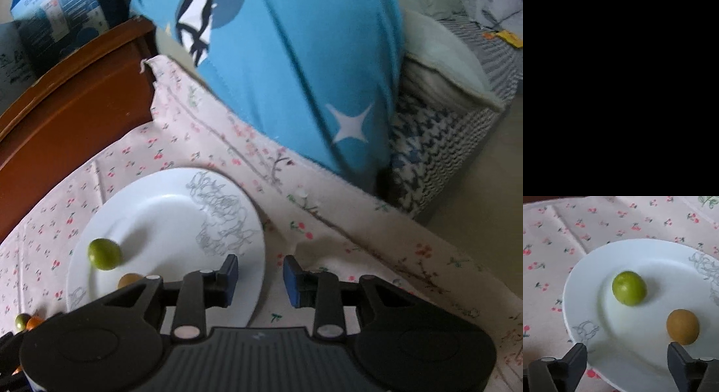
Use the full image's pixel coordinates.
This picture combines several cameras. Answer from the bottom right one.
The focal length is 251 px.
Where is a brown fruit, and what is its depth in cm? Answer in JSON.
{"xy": [682, 326], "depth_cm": 19.8}
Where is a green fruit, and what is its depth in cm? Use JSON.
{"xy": [630, 288], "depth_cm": 21.5}
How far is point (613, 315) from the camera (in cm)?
21.5
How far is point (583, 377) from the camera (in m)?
0.173
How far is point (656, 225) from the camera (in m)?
0.350
